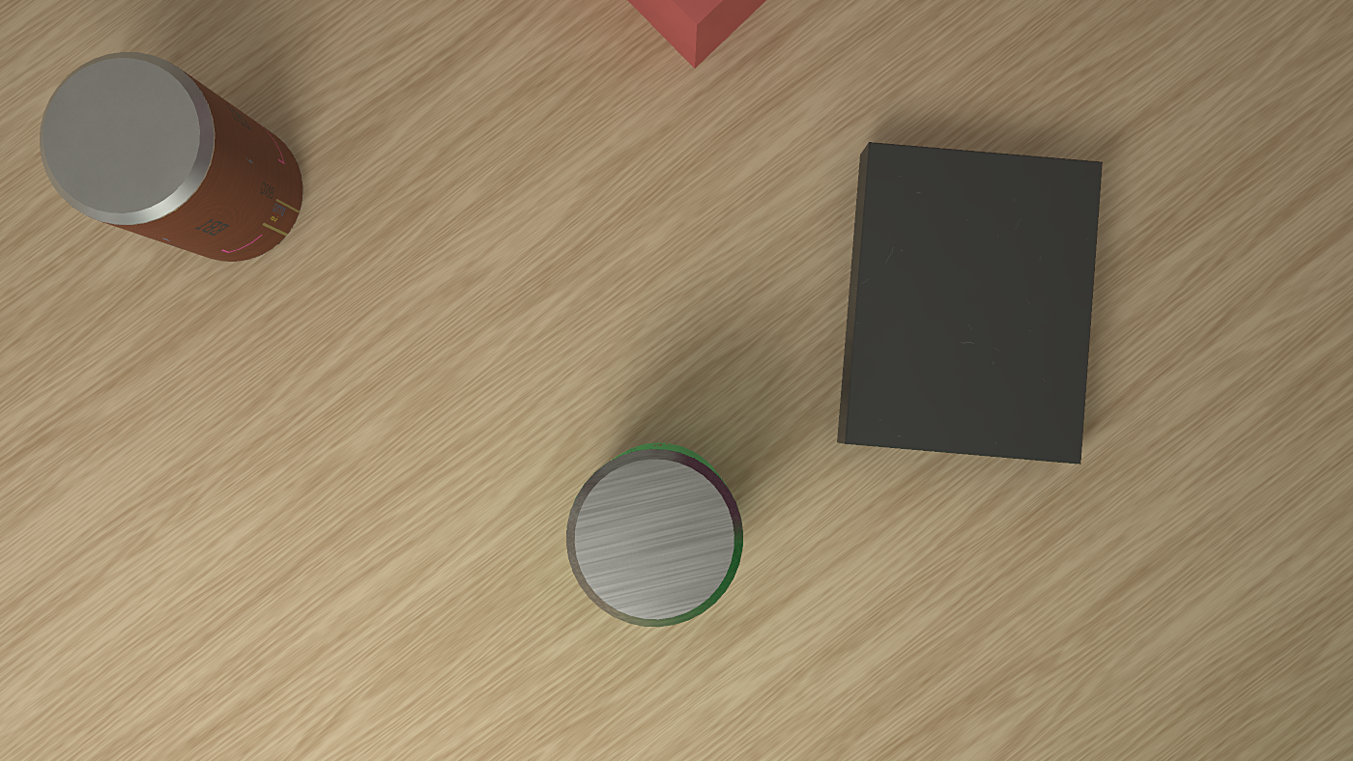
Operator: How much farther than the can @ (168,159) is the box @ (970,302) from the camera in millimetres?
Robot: 81
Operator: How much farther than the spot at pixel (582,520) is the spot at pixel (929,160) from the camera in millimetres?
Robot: 90
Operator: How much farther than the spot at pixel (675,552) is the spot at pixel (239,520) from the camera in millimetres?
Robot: 110
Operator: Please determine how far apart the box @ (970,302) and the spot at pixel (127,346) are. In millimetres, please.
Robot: 437
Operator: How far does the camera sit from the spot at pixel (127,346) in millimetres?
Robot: 529
